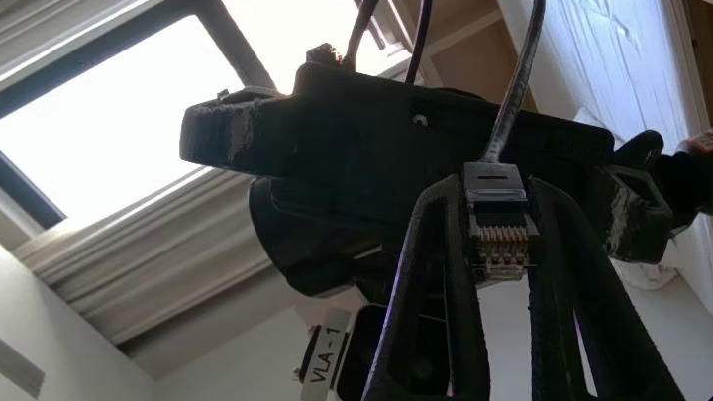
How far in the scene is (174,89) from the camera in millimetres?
2792

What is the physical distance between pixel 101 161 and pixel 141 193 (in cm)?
23.2

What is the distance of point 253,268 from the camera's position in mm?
3063

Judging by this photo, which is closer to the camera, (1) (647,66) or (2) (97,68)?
(1) (647,66)

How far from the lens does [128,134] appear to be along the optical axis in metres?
2.87

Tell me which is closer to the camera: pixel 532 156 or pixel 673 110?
pixel 532 156

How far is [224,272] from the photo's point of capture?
305.3 centimetres

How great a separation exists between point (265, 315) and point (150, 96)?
3.789ft

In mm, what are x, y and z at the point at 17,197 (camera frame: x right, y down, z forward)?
(-1416, -9, 2918)

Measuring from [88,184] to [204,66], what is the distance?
74.9 centimetres

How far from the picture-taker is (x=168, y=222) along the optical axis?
2895 millimetres

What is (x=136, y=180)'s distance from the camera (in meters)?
2.96

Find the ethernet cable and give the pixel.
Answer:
[499,239]

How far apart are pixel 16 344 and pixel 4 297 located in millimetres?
203

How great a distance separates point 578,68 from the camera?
1940mm

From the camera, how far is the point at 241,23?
8.851ft

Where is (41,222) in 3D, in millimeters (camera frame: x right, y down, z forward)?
(-1352, 99, 2980)
